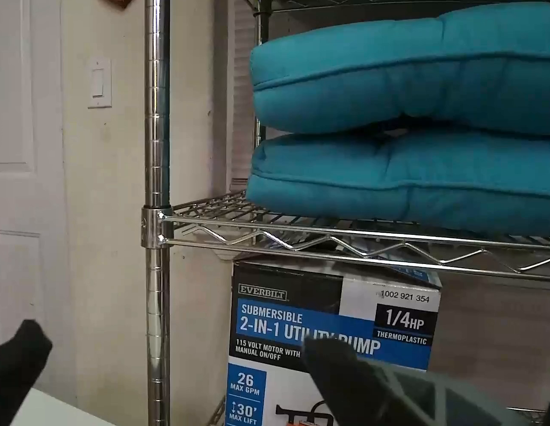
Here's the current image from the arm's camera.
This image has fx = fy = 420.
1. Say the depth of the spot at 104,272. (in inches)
About 39.8 inches from the camera.
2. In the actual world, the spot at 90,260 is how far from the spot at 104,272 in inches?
Just about 2.0 inches.
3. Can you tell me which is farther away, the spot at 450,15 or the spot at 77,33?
Farther: the spot at 77,33
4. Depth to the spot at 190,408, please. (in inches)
The depth is 39.3 inches.
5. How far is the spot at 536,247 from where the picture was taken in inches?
Looks like 13.0 inches.
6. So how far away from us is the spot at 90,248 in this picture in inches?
The camera is 39.9 inches from the spot at 90,248.
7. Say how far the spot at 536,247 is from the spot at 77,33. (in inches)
Estimated: 40.3 inches.
